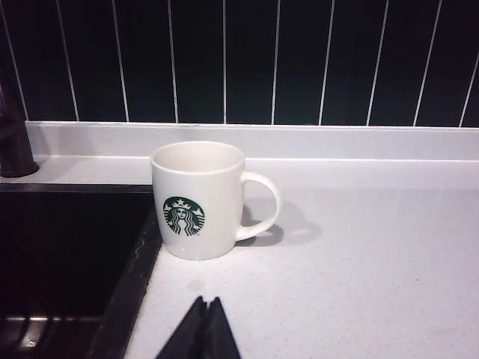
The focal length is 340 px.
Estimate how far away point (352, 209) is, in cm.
41.5
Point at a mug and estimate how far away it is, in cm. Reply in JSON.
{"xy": [198, 200], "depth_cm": 28.8}
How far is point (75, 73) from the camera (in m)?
0.512
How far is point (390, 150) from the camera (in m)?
0.559
